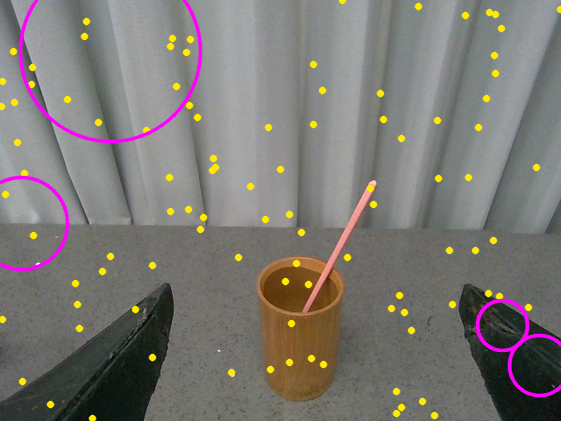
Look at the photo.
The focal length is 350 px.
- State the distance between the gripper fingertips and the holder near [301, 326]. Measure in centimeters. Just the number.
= 21.9
